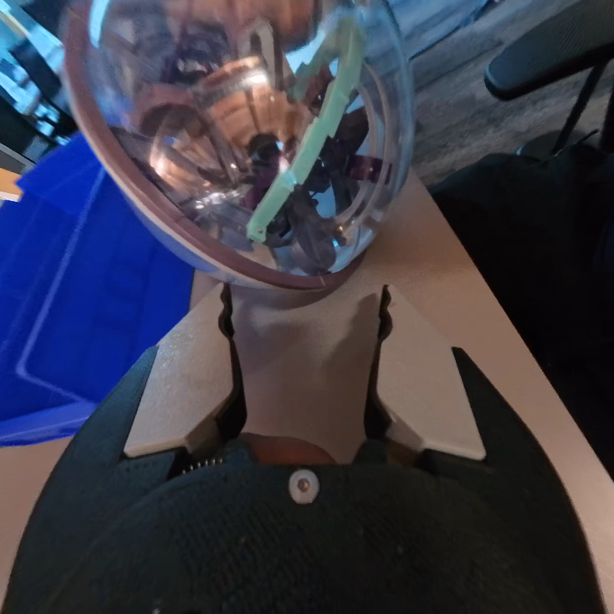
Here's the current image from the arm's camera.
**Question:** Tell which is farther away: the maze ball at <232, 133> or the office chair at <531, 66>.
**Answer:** the office chair

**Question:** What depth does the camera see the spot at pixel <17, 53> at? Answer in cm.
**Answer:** 233.1 centimetres

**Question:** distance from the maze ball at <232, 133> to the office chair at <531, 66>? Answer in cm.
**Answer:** 37.9 centimetres

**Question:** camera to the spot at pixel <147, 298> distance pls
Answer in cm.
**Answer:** 19.8 centimetres

